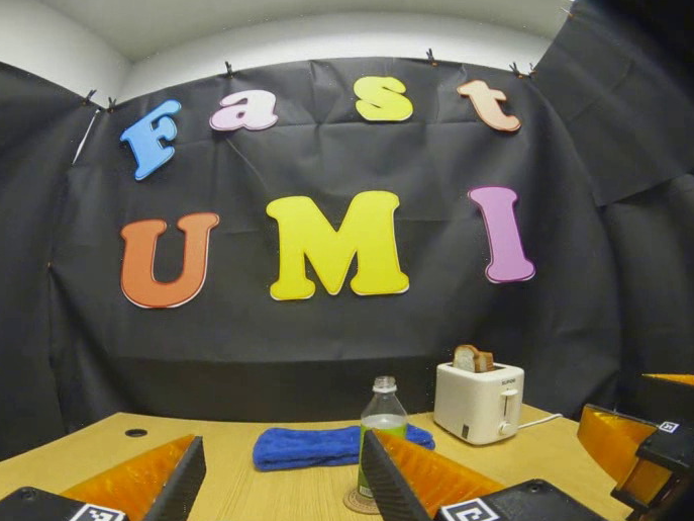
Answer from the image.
[request] i need the depth for pixel column 322, row 451
[reply] That's 446 millimeters.
[request] Say the depth of pixel column 264, row 158.
[reply] The camera is 855 millimeters from pixel column 264, row 158.
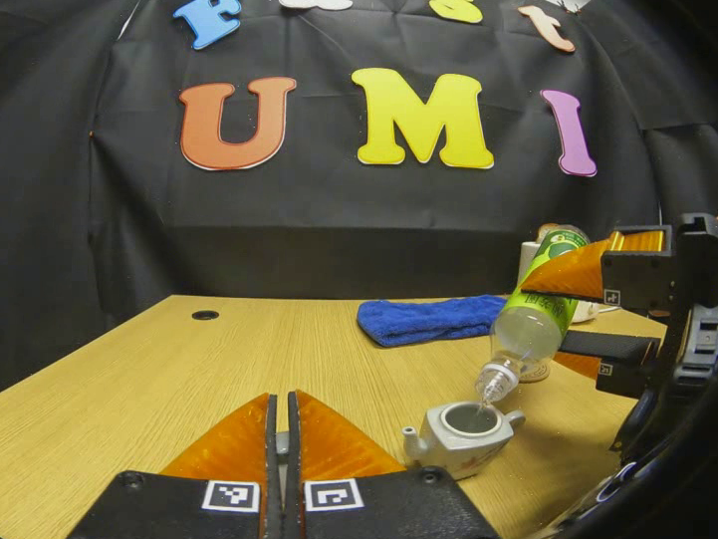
[request] i need the depth for the teapot seen at column 463, row 435
[reply] That's 173 millimeters.
[request] Say the depth of pixel column 40, row 144.
[reply] The camera is 397 millimeters from pixel column 40, row 144.
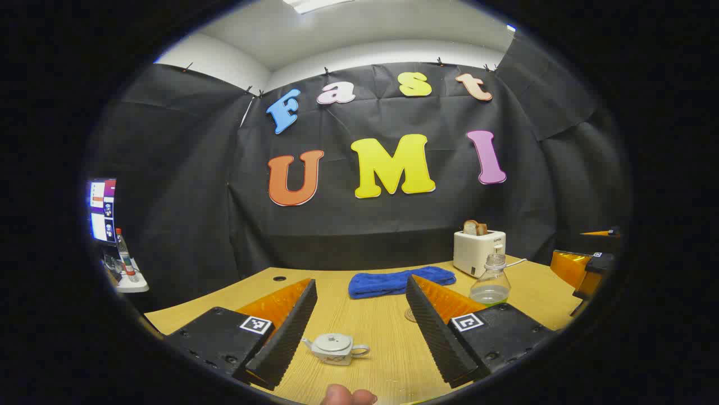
[request] i need the depth for the table seen at column 371, row 332
[reply] That's 286 millimeters.
[request] Say the depth of pixel column 351, row 127.
[reply] The camera is 777 millimeters from pixel column 351, row 127.
